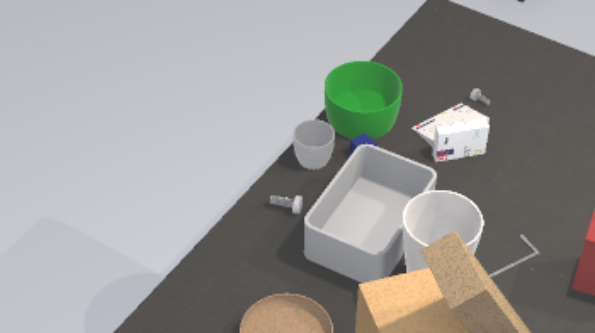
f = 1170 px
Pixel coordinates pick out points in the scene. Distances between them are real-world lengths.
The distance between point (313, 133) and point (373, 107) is 9 centimetres.
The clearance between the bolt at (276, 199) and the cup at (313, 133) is 5 centimetres.
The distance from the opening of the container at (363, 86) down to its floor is 4 centimetres.
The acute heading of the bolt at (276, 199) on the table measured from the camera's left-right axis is 15°.
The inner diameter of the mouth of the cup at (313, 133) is 4 centimetres.
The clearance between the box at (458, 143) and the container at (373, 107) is 6 centimetres.
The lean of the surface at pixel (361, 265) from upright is 0°.
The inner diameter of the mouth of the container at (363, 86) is 9 centimetres.
